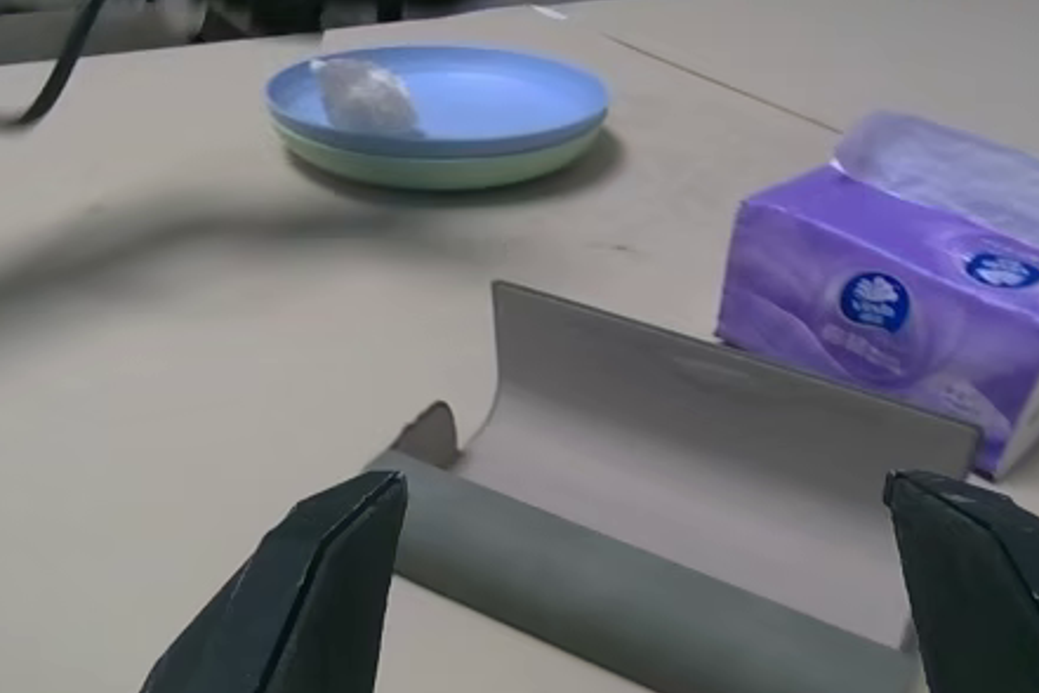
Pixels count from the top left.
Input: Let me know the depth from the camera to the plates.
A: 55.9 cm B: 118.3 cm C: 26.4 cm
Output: A: 55.9 cm
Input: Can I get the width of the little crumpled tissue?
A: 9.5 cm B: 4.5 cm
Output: B: 4.5 cm
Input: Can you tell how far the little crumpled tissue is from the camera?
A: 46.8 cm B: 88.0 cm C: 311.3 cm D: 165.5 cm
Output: A: 46.8 cm
